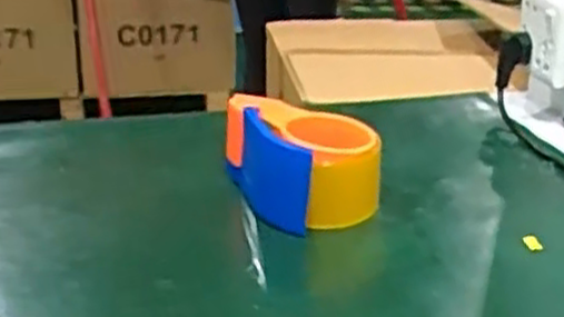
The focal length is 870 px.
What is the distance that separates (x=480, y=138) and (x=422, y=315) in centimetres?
32.6

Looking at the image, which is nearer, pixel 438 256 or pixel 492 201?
pixel 438 256

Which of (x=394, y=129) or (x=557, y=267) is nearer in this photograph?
(x=557, y=267)

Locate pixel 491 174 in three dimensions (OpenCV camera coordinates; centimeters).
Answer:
(19.5, 1.4, 80.5)

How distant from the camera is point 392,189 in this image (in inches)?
29.69

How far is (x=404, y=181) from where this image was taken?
77.8 centimetres

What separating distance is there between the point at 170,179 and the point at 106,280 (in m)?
0.183

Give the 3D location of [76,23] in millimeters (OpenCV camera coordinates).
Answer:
(-586, -384, 2479)

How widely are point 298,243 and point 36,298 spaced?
0.203m

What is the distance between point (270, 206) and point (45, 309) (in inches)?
8.34

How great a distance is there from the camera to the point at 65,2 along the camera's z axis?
2.472 metres

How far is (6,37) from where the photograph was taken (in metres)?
2.502

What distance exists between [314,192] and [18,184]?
0.263 metres

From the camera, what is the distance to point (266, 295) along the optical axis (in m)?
0.629

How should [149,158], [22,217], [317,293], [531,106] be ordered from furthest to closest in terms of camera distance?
[531,106]
[149,158]
[22,217]
[317,293]

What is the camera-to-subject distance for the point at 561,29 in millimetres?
845

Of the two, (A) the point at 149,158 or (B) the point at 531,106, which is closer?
(A) the point at 149,158

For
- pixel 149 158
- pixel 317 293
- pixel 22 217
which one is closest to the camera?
pixel 317 293

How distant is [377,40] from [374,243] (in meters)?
0.587

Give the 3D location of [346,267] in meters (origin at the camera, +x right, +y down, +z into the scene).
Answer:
(0.049, 0.083, 0.660)

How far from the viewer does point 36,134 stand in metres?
0.854

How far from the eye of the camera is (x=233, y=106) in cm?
74.4

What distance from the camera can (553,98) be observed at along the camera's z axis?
0.952 m
